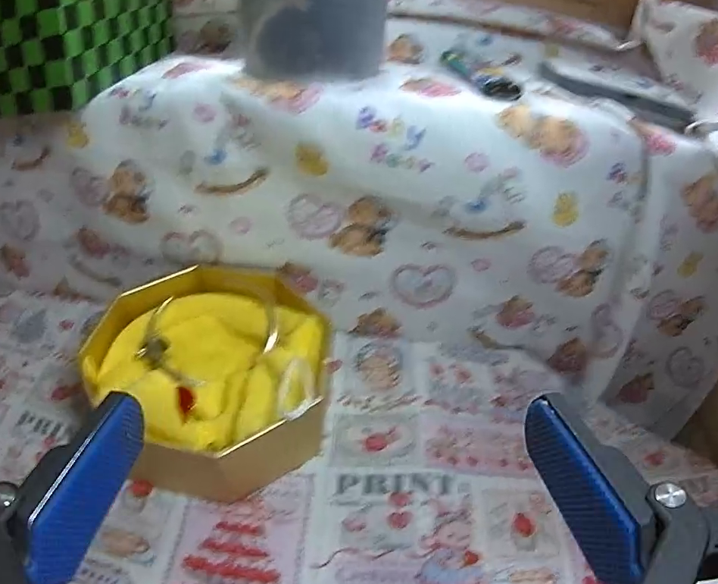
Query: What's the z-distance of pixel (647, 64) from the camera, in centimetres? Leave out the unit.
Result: 26
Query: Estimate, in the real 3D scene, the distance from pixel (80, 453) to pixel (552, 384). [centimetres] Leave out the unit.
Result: 25
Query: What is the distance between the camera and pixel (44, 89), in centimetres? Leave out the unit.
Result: 17
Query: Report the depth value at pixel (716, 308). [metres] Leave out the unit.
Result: 0.25
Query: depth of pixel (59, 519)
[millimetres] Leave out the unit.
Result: 63
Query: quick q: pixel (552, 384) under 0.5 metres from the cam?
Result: Yep.
